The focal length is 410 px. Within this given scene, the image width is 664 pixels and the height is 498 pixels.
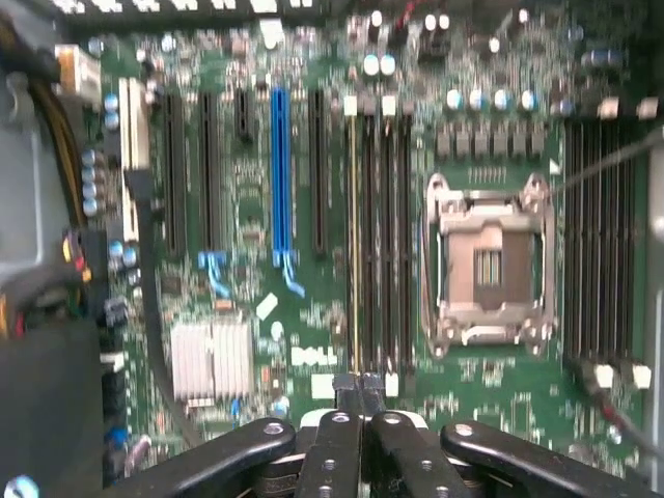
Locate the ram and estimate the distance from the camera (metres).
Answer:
[353, 239], 0.231 metres

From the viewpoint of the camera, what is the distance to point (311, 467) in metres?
0.082

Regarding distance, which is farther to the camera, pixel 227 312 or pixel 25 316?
pixel 227 312

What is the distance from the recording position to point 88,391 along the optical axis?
0.673ft

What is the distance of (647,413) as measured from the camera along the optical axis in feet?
0.759

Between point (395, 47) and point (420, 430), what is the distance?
0.203 meters

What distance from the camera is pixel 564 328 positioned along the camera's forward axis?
0.232 meters

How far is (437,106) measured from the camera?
0.228m

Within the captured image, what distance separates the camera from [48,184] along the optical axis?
216 mm

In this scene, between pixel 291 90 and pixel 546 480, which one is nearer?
pixel 546 480

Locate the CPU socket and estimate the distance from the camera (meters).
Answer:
(488, 265), 0.229 meters

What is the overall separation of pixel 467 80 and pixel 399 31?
0.152 feet

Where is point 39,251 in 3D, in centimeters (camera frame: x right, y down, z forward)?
(-15.0, -0.1, 20.9)

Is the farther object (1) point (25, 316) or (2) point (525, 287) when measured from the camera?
(2) point (525, 287)

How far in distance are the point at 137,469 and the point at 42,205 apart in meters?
0.159

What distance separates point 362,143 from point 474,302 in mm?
109

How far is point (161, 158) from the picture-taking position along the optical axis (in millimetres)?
233

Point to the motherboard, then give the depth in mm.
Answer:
(260,343), 236 mm

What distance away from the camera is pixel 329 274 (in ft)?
0.766

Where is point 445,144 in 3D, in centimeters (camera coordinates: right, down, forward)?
(6.3, -6.0, 22.4)
